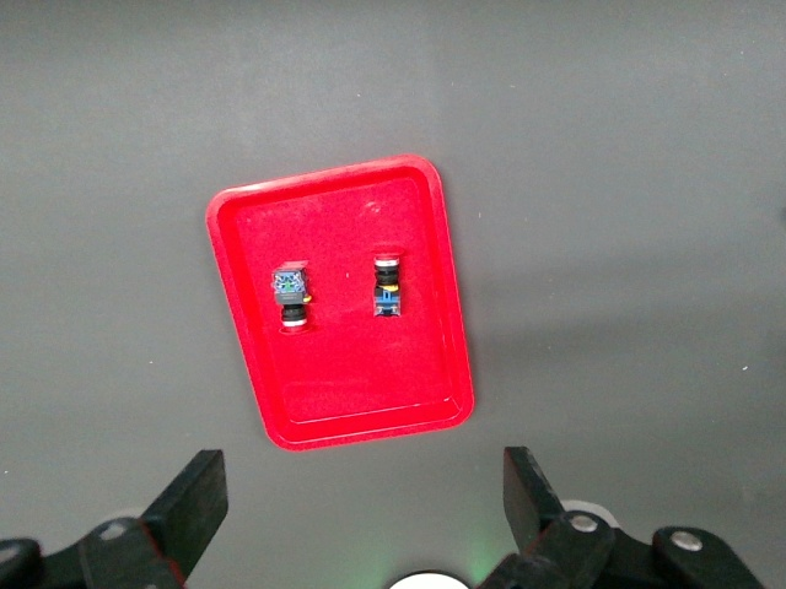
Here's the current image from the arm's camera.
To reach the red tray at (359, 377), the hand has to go left.
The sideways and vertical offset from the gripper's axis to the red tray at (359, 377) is 3.8 centimetres to the left and 7.5 centimetres down.
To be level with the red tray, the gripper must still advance 43.8 centimetres.
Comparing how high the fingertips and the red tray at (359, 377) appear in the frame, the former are lower.
